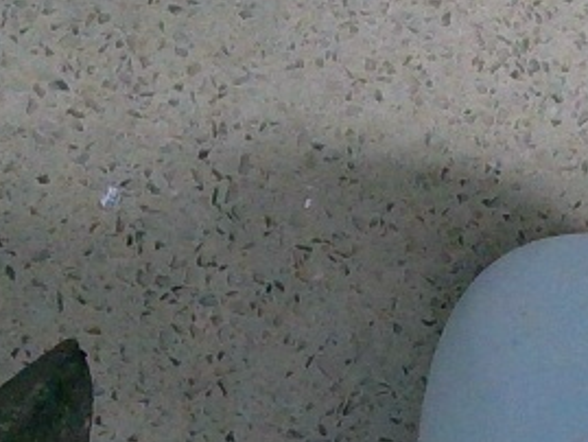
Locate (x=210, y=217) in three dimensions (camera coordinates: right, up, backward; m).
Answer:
(-0.017, 0.001, -0.180)

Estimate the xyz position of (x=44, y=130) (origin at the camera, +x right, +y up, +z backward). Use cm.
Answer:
(-4.9, 1.8, -17.6)

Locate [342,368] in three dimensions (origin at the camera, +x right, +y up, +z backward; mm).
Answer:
(10, -31, -182)

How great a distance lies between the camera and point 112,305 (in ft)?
0.57

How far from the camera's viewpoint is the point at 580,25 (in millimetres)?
197

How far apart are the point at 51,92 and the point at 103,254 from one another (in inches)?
1.32

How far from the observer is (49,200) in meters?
0.17

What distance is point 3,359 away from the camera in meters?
0.17

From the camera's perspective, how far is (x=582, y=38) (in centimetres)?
19.7

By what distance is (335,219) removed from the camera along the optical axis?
0.18m

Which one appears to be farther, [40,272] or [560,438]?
[40,272]

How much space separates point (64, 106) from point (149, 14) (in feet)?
0.08

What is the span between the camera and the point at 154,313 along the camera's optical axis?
177mm

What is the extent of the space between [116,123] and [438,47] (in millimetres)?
71

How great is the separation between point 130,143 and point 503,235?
3.22 inches

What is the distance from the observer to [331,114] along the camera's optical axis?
0.610 feet

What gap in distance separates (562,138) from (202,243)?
0.275ft

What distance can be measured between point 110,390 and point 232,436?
0.085 ft

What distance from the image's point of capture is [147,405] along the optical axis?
17.5cm
